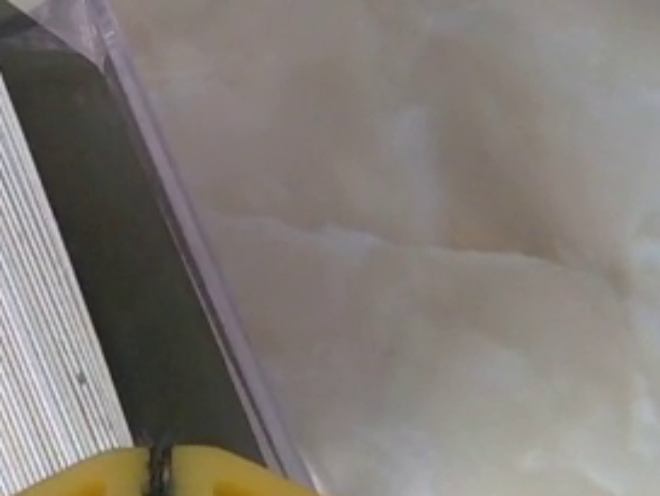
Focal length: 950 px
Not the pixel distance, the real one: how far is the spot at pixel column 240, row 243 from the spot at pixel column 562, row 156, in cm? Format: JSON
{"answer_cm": 6.1}
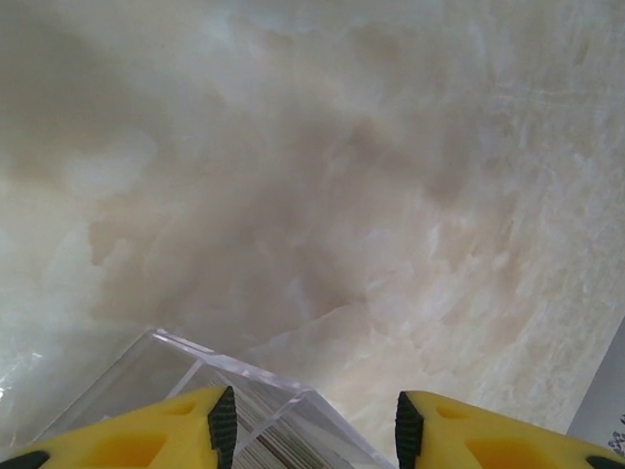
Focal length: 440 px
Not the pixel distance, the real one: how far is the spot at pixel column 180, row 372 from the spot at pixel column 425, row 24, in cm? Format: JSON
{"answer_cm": 16.4}
